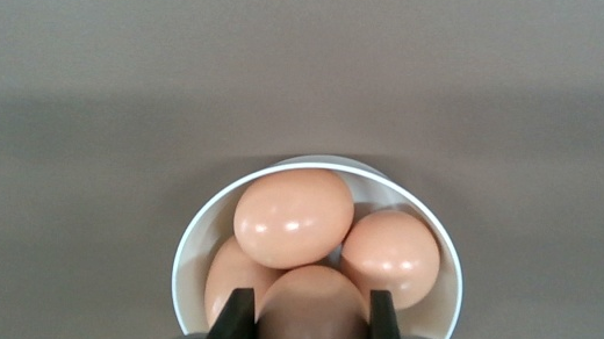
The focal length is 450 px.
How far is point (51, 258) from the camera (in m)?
0.232
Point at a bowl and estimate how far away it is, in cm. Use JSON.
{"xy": [431, 318], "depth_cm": 19.9}
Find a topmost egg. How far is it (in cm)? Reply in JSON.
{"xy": [295, 214], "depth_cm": 17.9}
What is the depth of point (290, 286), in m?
0.160
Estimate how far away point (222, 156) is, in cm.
21.3
